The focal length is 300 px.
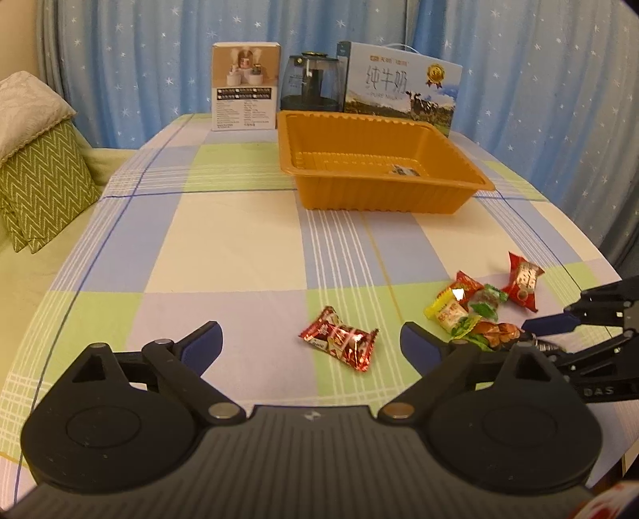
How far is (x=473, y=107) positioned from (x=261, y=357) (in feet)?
3.032

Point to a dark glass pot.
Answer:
(311, 86)

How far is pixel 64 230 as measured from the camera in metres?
0.776

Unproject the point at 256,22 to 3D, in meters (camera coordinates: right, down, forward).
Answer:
(-0.166, -0.693, 0.689)

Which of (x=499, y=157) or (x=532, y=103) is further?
(x=499, y=157)

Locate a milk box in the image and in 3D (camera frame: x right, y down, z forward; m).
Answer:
(400,96), at (0.195, -0.342, 0.569)

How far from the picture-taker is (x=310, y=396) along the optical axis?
0.603ft

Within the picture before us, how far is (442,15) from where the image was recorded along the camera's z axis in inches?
22.84

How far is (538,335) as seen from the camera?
20.0 cm

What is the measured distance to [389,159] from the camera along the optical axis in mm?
483

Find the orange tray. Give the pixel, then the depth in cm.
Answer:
[382, 199], 34.3 cm

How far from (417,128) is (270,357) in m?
0.445

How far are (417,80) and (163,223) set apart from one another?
58.0 centimetres

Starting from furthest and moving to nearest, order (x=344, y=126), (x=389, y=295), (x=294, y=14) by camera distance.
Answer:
(x=294, y=14) > (x=344, y=126) > (x=389, y=295)

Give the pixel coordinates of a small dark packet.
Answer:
(404,171)

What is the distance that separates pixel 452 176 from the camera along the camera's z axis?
15.83 inches

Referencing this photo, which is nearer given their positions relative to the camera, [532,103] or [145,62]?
[532,103]

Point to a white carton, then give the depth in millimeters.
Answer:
(244,98), 532 millimeters

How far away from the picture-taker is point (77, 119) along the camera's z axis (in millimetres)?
929

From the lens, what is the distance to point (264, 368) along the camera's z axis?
19.8 cm

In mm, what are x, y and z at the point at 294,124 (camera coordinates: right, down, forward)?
(-27, -203, 441)

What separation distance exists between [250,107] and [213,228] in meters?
0.355
